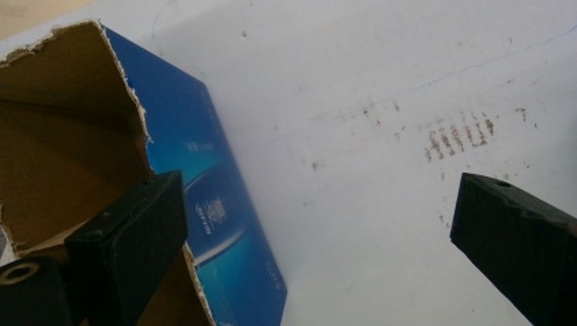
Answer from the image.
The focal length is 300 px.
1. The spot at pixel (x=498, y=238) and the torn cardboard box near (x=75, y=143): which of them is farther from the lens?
Farther: the torn cardboard box near (x=75, y=143)
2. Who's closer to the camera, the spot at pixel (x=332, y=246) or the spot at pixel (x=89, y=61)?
The spot at pixel (x=89, y=61) is closest.
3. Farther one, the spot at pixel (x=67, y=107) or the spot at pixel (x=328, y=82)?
The spot at pixel (x=328, y=82), I'd say.
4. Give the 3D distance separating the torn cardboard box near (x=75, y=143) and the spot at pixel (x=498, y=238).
roughly 28.2 cm
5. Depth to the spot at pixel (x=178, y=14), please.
It's roughly 31.2 cm from the lens.
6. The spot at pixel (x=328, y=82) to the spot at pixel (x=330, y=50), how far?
They're about 3.2 cm apart.
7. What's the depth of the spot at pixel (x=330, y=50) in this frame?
Close to 30.3 cm.
